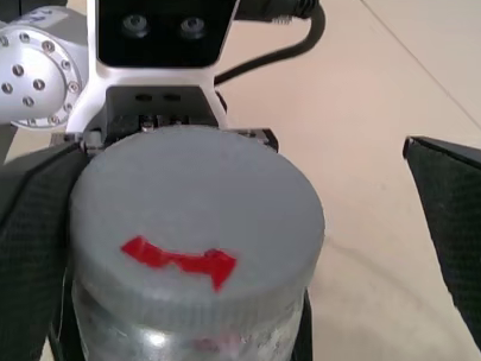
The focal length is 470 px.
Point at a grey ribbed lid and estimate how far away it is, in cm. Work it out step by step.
Pixel: (195, 241)
Edges: (71, 229), (323, 229)
Apparent size = 323 − 71 = 252 px
Real size ≈ 4.3 cm
Distance from the camera = focal length × real size / apparent size = 470 × 4.3 / 252 = 8.0 cm
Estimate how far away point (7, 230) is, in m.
0.063
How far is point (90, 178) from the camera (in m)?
0.088
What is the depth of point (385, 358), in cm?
24.0
